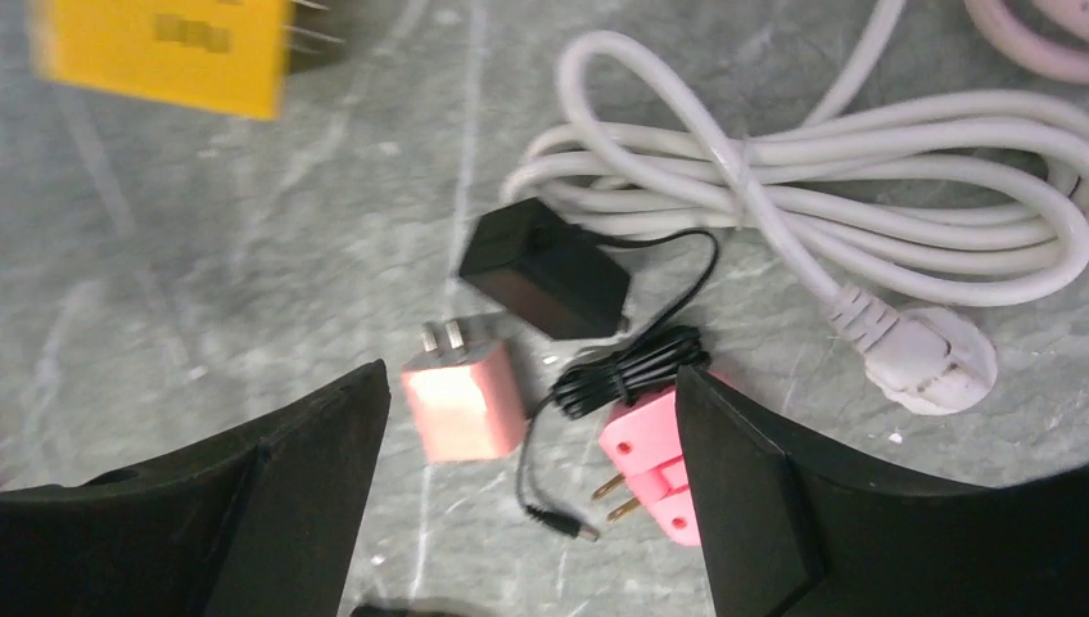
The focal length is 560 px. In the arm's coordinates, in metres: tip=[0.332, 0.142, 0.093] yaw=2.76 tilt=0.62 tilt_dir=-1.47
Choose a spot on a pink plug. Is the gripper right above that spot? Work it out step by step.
Pink plug: pixel (641, 440)
Going straight down, the gripper lands at: (576, 325)
Gap right in the image ~ 0.020 m
Gap up in the image ~ -0.055 m
Image right, in the arm's axes = (cos(yaw), sin(yaw)) = (cos(2.76), sin(2.76)) = (-0.928, 0.372)
Image up, in the arm's axes = (-sin(yaw), cos(yaw)) = (-0.372, -0.928)
Move = gap right * image right + gap up * image up = 0.020 * (-0.928, 0.372) + (-0.055) * (-0.372, -0.928) = (0.002, 0.058) m
Goal = tip + move = (0.332, 0.142) + (0.002, 0.058) = (0.334, 0.200) m
Distance to move = sqrt(0.002**2 + 0.058**2) = 0.058 m
Lined up (within 0.02 m)? 0.058 >= 0.02, so no
